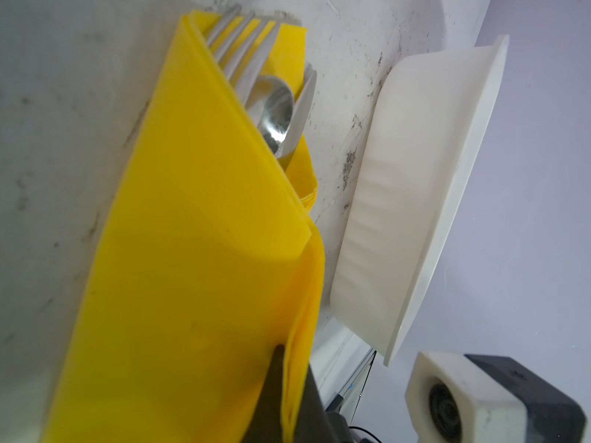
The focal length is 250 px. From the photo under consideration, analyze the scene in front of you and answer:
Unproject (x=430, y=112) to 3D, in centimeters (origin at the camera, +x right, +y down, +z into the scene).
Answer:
(8.4, -6.4, 15.6)

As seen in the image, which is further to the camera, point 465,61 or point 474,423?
point 465,61

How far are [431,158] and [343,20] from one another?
0.09m

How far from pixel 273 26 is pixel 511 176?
537 millimetres

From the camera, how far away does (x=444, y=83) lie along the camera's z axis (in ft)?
0.50

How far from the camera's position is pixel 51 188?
0.192 ft

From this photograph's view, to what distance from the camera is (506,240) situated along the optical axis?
46.3 centimetres

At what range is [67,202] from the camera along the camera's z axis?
6.2cm

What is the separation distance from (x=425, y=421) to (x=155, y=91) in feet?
0.52

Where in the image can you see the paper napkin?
[192, 250]

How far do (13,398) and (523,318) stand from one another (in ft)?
2.07

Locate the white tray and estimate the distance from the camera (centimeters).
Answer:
[422, 192], 16.2 centimeters

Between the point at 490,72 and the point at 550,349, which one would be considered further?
the point at 550,349

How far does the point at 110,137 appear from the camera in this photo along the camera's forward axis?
2.54 inches

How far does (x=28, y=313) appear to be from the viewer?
2.49 inches

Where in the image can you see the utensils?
(268, 100)

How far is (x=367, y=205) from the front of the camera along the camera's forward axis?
0.19 metres

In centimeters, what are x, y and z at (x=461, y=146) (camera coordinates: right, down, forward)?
(9.5, -4.0, 14.5)

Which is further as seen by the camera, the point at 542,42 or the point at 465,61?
the point at 542,42

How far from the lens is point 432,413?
0.11m
